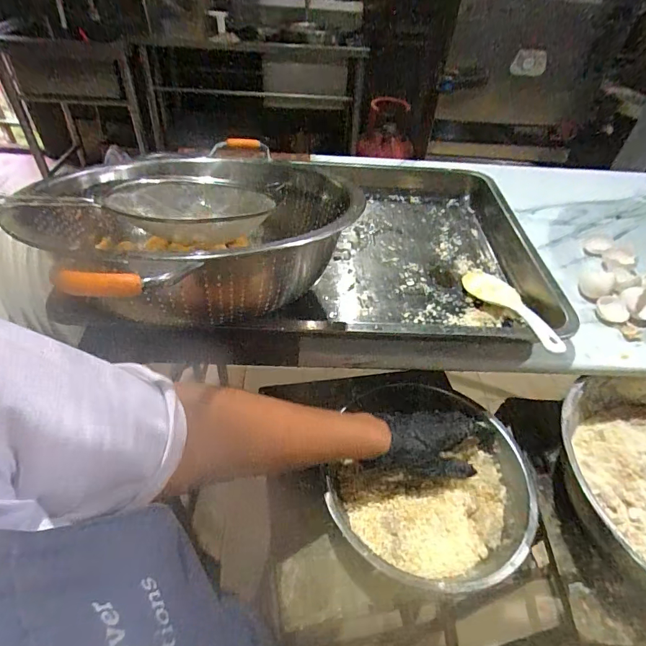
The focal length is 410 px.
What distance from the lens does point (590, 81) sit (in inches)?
80.86

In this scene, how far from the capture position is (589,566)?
469 millimetres

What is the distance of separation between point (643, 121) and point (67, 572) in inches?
86.91

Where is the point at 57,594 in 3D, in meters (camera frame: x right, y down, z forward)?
(-0.108, 0.111, 0.168)

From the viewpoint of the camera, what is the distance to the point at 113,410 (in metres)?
0.25

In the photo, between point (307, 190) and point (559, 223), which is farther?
point (559, 223)

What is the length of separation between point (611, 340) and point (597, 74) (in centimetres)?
219.6

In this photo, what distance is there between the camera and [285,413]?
1.281 ft

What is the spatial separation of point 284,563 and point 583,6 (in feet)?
7.53

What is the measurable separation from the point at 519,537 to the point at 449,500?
78mm

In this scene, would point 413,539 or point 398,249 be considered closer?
point 413,539

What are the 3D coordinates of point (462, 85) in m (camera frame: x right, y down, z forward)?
(0.674, -1.143, 1.983)

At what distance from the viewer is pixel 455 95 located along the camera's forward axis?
2015 mm

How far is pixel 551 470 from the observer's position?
545 mm

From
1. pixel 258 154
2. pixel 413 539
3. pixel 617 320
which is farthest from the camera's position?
pixel 258 154

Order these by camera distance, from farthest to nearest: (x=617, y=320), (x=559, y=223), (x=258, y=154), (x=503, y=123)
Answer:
1. (x=503, y=123)
2. (x=559, y=223)
3. (x=258, y=154)
4. (x=617, y=320)

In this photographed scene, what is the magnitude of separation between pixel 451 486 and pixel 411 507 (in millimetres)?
55

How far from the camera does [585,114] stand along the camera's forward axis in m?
2.00

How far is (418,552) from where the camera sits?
0.44 metres

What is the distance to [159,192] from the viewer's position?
56.8 cm

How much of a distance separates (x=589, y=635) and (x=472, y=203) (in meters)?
0.61

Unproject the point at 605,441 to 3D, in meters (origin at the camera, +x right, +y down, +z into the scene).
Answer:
(0.369, 0.155, 0.537)

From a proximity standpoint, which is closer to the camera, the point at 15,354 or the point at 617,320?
the point at 15,354
